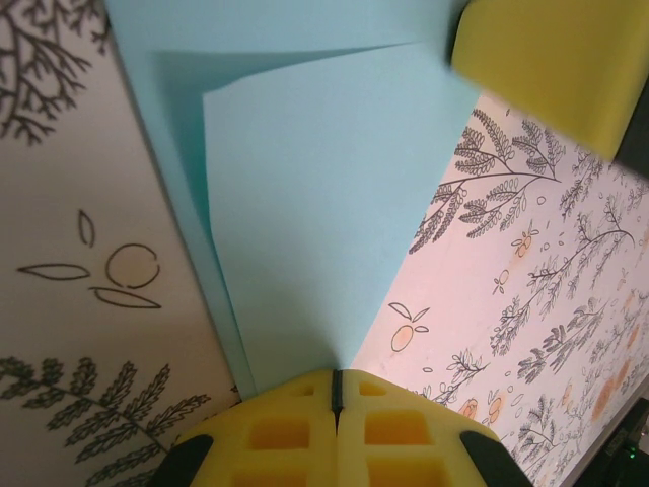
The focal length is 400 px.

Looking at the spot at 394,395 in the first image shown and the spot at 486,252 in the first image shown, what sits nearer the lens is the spot at 394,395 in the first image shown.
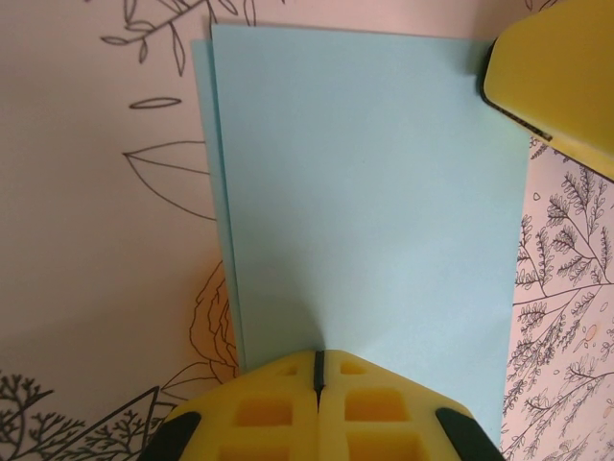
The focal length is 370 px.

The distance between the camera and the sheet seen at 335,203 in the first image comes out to 8 centimeters.
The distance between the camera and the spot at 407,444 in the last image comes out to 6 centimeters.
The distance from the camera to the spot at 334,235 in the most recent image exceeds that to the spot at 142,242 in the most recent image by 2 centimeters.
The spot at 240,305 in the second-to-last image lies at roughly 7 centimeters from the camera.
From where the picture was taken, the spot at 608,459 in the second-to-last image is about 37 centimeters away.
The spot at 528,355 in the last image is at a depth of 15 centimeters.
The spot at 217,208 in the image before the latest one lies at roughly 6 centimeters from the camera.
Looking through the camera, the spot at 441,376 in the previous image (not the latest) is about 13 centimeters away.
